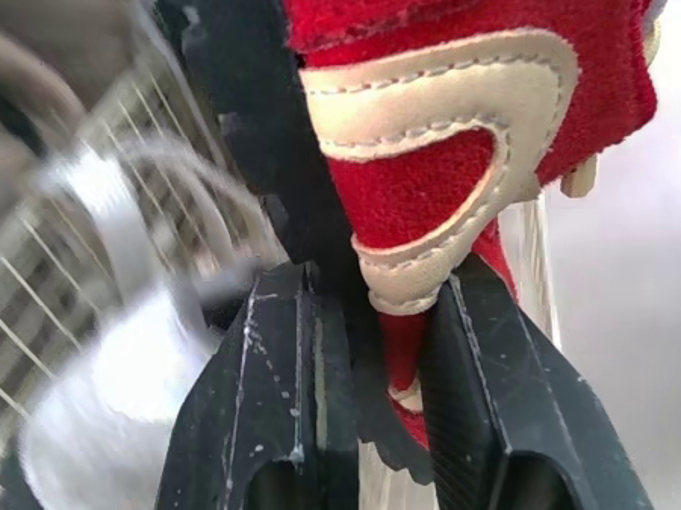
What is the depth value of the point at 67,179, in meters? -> 0.156 meters
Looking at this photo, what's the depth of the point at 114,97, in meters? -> 0.187 meters
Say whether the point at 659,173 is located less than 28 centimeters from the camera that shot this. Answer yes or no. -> no
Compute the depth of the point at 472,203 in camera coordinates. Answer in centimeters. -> 6.4 centimeters
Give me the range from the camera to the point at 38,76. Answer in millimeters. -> 160 millimeters
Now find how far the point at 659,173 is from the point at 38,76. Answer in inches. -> 13.4 inches
